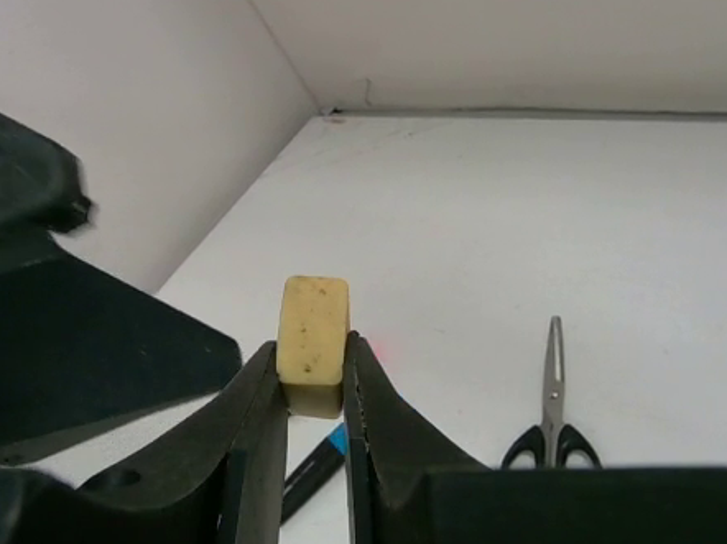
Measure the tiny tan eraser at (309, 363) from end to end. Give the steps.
Real size ≈ 2.9 cm
Edge pixels: (304, 415), (319, 276)
Apparent size = √((319 - 304)² + (415 - 276)²) = 140 px
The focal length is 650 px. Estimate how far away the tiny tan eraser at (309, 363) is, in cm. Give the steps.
Distance from the camera = focal length · real size / apparent size = 650 · 2.9 / 140 = 13.5 cm
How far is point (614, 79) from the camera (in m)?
0.616
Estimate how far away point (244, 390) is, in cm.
10.9
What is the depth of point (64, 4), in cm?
70.9
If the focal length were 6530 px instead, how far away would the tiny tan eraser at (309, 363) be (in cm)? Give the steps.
Distance from the camera = focal length · real size / apparent size = 6530 · 2.9 / 140 = 135.3 cm
